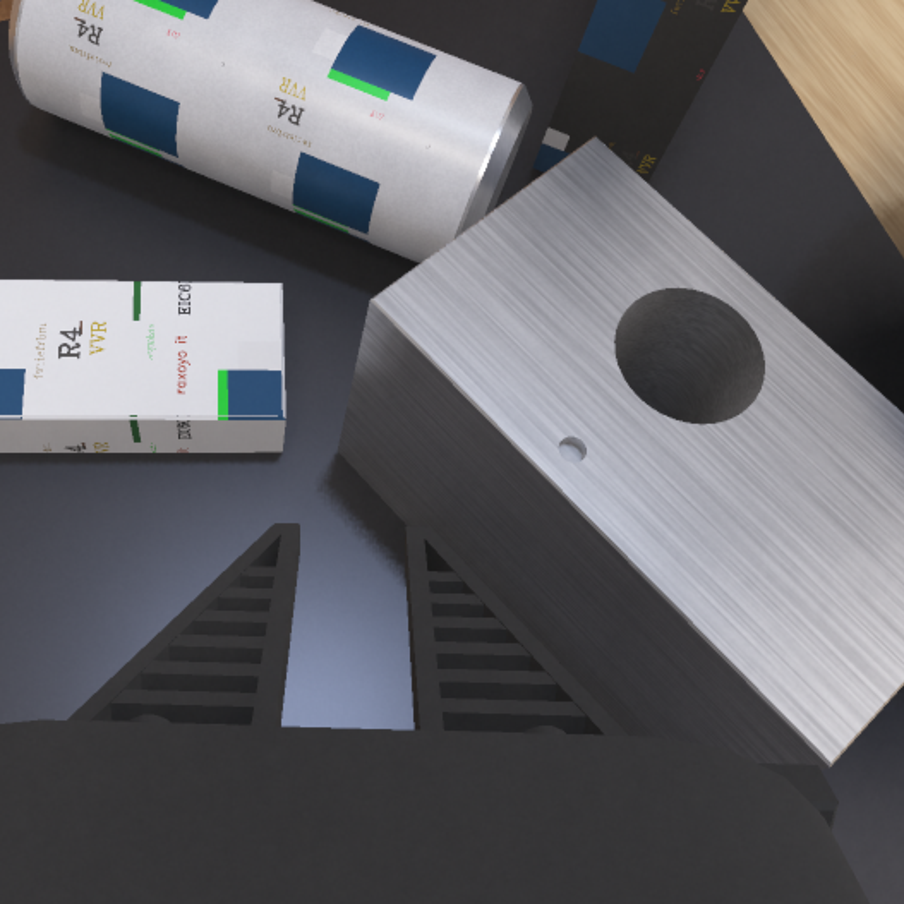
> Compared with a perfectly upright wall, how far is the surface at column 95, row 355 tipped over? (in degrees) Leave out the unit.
90
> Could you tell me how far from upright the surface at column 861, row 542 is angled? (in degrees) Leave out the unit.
90
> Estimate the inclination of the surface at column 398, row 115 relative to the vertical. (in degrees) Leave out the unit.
66
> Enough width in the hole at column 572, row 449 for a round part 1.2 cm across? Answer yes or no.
No.
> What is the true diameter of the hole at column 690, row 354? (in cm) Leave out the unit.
3.2
